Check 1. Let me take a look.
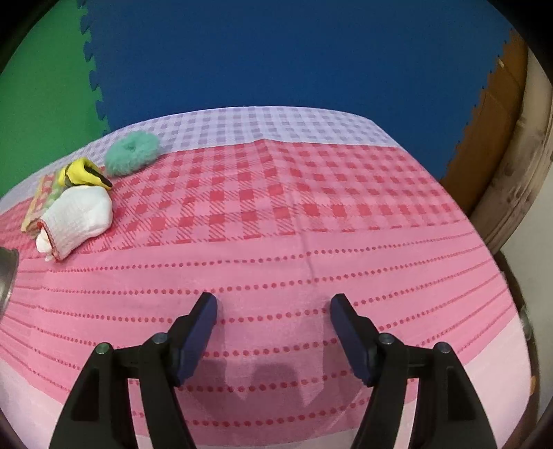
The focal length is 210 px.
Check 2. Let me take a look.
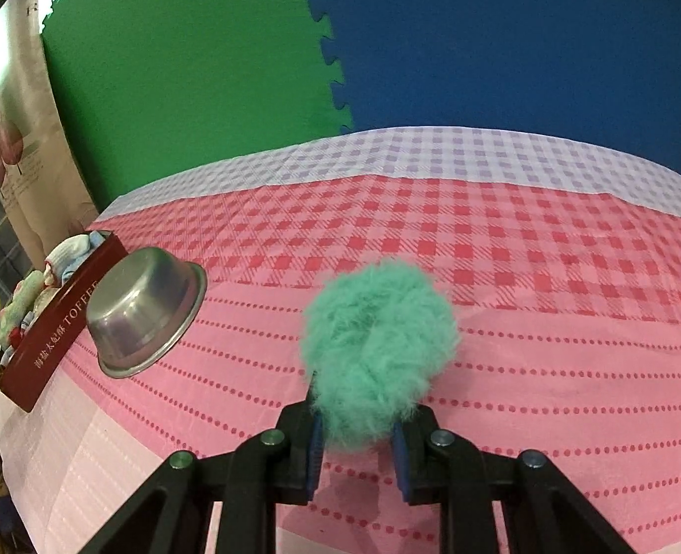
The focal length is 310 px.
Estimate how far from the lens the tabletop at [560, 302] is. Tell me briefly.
Looks like 0.143 meters.
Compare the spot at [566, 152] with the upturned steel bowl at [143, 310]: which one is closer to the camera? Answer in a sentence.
Pretty sure it's the upturned steel bowl at [143, 310].
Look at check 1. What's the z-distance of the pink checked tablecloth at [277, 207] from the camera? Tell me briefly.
Estimated at 0.173 meters.
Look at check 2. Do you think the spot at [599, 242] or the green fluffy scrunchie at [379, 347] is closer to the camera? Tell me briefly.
The green fluffy scrunchie at [379, 347].
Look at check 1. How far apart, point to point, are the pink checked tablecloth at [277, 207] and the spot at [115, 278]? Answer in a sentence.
They're about 0.141 meters apart.
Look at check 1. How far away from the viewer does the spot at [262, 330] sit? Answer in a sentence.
The spot at [262, 330] sits about 0.111 meters away.
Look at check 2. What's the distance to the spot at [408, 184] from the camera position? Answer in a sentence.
Its depth is about 0.279 meters.
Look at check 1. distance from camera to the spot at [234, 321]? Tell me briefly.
Maybe 0.114 meters.
